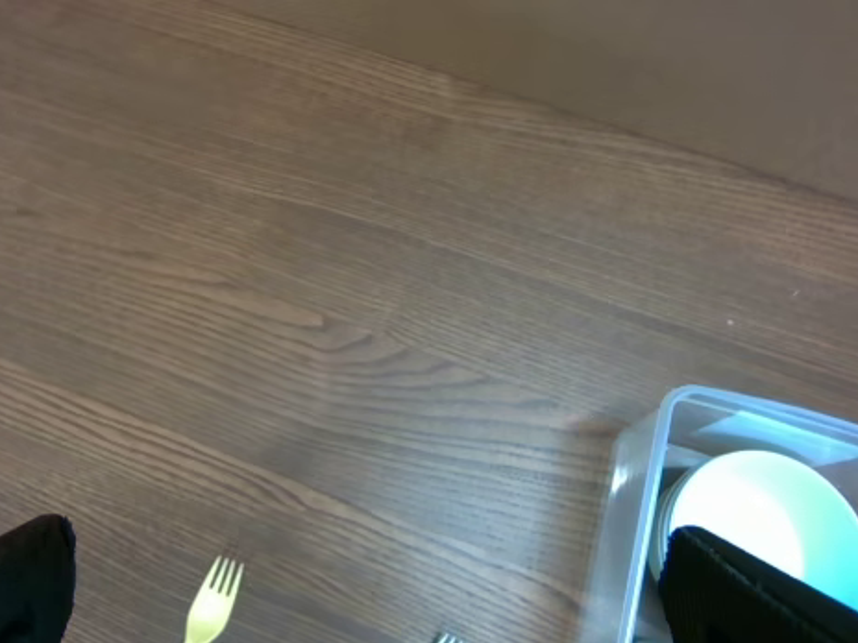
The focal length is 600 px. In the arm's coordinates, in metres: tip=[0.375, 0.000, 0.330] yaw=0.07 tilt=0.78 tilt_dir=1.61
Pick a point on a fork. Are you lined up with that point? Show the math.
Fork: at (213, 603)
Going straight down, the gripper lands at: (354, 539)
Offset right in the image ≈ -0.093 m
Offset up in the image ≈ -0.042 m
Image right, in the arm's axes = (cos(yaw), sin(yaw)) = (cos(0.07), sin(0.07)) = (0.998, 0.070)
Image up, in the arm's axes = (-sin(yaw), cos(yaw)) = (-0.070, 0.998)
Move = offset right * image right + offset up * image up = -0.093 * (0.998, 0.070) + (-0.042) * (-0.070, 0.998) = (-0.090, -0.048) m
Goal = tip + move = (0.375, 0.000) + (-0.090, -0.048) = (0.285, -0.048) m
Length of the move = sqrt((-0.090)^2 + (-0.048)^2) = 0.102 m
Lined up (within 0.02 m)? 0.102 >= 0.02, so no
